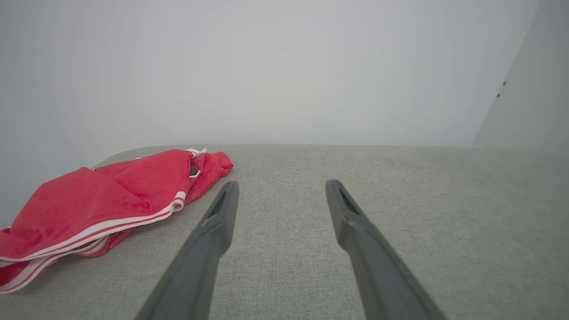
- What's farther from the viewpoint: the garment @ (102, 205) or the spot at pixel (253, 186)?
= spot at pixel (253, 186)
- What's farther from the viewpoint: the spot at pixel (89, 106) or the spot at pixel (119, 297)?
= spot at pixel (89, 106)
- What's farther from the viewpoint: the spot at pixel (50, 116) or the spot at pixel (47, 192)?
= spot at pixel (50, 116)
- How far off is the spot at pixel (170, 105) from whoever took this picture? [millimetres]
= 575
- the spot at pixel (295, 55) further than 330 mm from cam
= Yep
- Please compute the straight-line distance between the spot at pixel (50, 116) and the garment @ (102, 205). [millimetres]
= 581
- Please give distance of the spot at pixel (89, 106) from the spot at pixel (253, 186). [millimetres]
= 551
